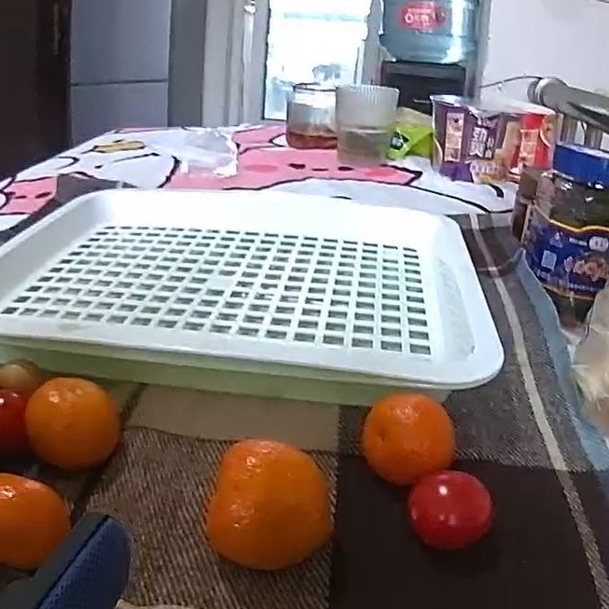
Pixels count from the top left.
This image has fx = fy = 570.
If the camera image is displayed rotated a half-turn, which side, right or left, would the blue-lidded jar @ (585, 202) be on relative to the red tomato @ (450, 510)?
Left
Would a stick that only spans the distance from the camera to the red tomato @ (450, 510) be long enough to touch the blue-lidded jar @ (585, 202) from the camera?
No
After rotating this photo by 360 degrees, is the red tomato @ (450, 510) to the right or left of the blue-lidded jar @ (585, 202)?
Left
